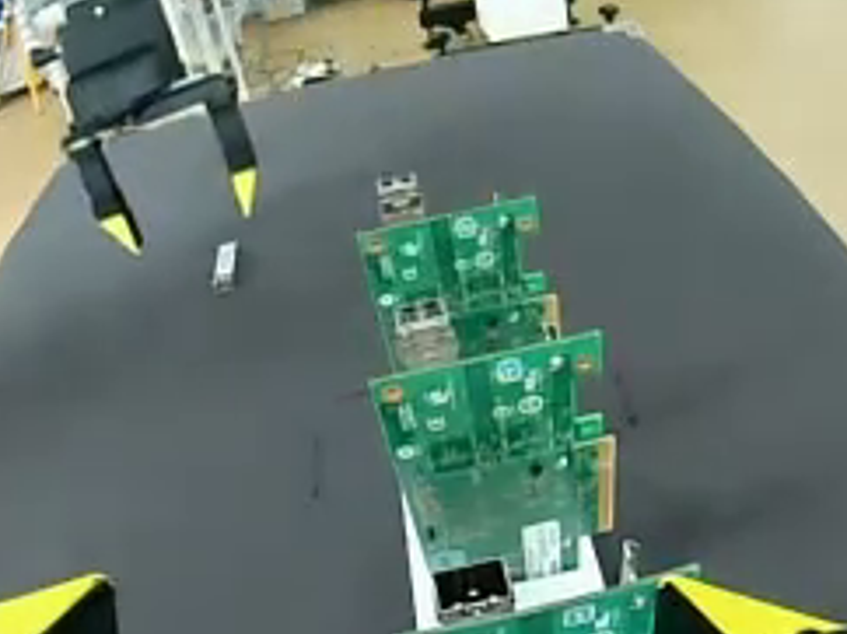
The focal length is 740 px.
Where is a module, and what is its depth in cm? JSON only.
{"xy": [453, 292], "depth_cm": 27.4}
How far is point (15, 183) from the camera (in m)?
2.919
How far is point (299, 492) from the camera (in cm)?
36.7
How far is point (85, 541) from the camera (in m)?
0.365
